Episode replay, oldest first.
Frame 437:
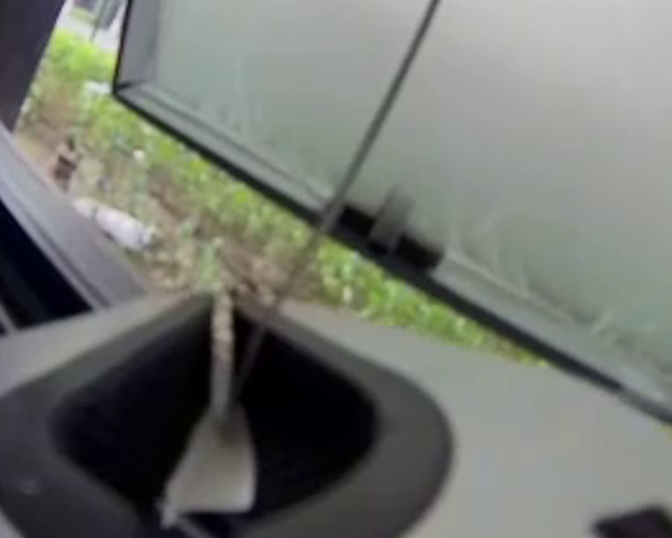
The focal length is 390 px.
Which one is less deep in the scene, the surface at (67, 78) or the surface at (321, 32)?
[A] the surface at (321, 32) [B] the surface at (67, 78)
[A]
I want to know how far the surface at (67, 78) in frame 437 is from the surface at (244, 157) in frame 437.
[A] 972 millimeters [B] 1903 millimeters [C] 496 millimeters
[B]
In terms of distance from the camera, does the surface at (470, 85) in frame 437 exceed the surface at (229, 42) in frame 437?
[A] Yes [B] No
[B]
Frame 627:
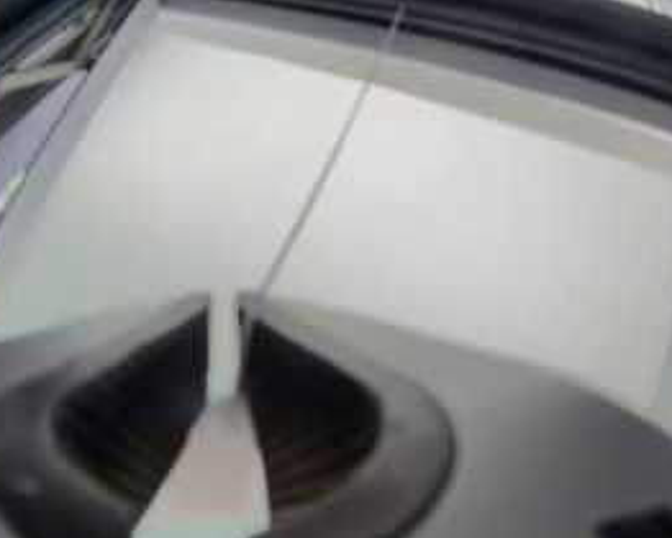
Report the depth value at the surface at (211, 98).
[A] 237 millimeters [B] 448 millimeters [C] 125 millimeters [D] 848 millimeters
[B]
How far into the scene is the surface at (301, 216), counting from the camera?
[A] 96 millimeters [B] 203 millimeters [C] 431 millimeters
[C]
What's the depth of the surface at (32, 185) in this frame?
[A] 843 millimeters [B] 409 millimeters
[B]
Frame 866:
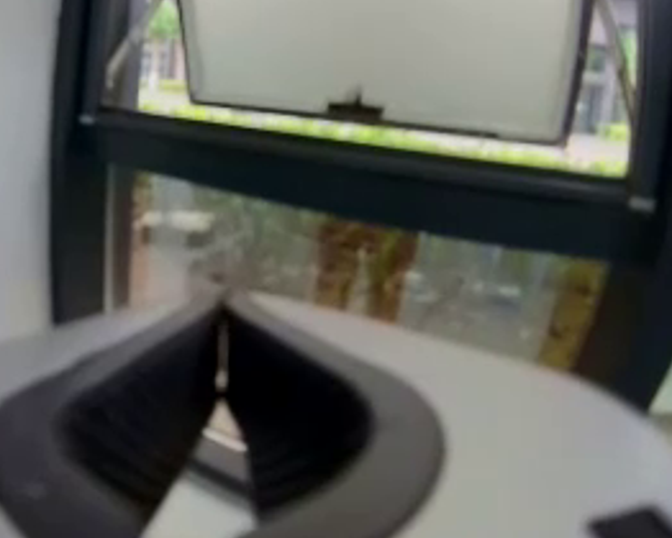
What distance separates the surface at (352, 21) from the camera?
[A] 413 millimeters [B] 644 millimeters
[B]
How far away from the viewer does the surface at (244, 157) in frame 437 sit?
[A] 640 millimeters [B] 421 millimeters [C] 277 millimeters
[B]
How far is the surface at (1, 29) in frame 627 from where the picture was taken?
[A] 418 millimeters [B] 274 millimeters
[B]
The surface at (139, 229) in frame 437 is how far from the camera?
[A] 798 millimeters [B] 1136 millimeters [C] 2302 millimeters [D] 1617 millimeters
[D]
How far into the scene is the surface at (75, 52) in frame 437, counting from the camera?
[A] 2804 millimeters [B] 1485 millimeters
[B]
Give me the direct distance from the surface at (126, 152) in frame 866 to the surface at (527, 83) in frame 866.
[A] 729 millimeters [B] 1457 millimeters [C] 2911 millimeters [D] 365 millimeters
[A]
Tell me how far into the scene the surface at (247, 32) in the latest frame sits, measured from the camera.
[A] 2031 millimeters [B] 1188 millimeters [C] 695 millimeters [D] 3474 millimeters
[C]
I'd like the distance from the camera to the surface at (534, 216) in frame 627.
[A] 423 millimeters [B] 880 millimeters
[A]
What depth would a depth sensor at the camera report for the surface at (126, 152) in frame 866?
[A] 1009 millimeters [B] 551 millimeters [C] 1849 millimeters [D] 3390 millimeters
[B]
